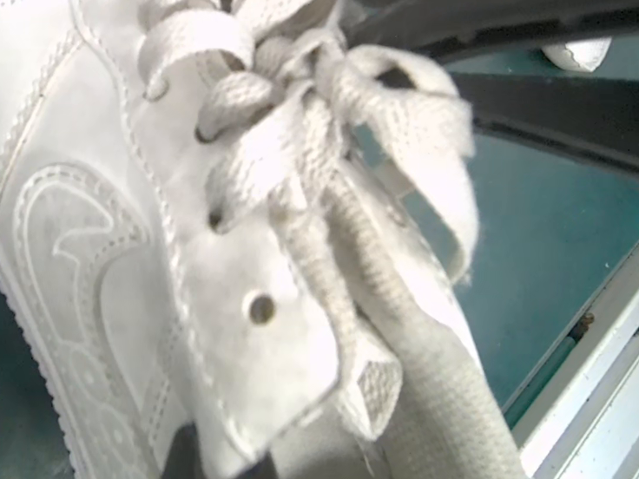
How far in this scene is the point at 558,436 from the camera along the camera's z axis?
10.16 inches

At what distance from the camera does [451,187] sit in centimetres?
9.6

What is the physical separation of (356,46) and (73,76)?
0.05m

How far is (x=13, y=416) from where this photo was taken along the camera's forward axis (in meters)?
0.15

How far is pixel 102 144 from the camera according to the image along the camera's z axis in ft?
0.33

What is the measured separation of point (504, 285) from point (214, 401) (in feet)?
0.62

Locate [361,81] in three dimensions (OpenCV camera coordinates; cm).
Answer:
(0.6, -2.4, 9.4)

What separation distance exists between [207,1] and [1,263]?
0.218 ft

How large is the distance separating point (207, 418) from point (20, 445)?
9.5cm

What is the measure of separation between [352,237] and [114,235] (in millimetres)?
41

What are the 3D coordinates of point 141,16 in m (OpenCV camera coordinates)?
(-0.034, -0.040, 0.104)

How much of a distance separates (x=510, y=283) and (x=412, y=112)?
0.574ft

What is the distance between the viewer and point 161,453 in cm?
10.3

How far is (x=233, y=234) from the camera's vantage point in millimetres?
90

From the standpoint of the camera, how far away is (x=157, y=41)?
3.93 inches

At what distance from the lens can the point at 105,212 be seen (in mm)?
100

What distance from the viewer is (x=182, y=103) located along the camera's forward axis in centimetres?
9.9

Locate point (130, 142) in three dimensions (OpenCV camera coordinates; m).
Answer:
(-0.034, -0.016, 0.099)
